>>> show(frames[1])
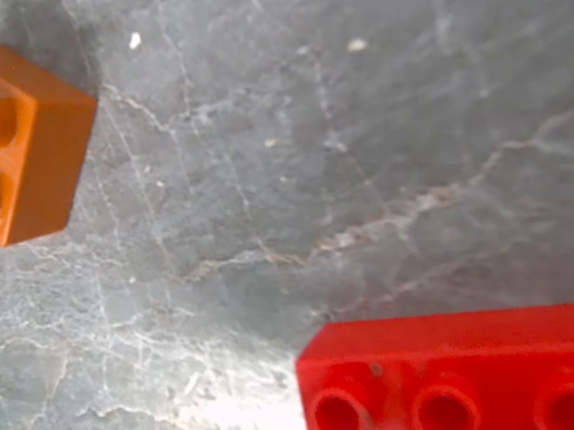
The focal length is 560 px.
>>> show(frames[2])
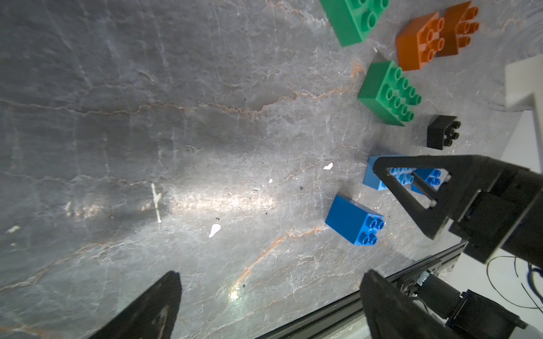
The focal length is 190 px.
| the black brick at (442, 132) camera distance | 0.246 m |
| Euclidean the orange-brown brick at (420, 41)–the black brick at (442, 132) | 0.135 m |
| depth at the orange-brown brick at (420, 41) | 0.167 m |
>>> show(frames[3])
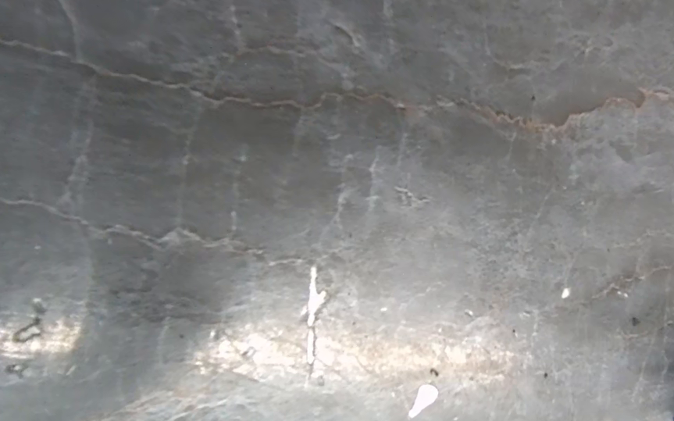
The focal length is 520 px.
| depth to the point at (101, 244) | 0.133 m |
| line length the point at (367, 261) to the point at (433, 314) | 0.026 m |
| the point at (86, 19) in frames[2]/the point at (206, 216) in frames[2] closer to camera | the point at (86, 19) in frames[2] |
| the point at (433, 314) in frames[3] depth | 0.152 m |
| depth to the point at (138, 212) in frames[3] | 0.132 m |
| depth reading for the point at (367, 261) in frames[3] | 0.144 m |
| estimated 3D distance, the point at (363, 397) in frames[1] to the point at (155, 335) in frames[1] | 0.059 m |
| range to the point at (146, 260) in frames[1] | 0.125 m |
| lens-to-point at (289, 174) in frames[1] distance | 0.110 m |
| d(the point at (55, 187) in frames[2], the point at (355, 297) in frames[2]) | 0.367 m |
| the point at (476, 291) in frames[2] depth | 0.564 m |
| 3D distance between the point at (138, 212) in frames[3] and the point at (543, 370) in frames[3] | 0.126 m |
